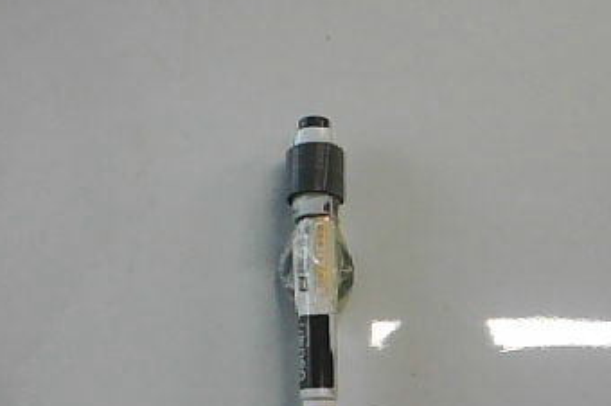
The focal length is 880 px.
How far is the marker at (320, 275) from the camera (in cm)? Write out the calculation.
True size ≈ 2.7 cm
Edges: (284, 275), (351, 275)
Size in pixels = 351 - 284 = 67 px
Distance = focal length × true size / size in pixels = 880 × 2.7 / 67 = 35.5 cm
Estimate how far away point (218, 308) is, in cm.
36.6
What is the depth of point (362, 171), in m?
0.37
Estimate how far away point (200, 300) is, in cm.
36.6
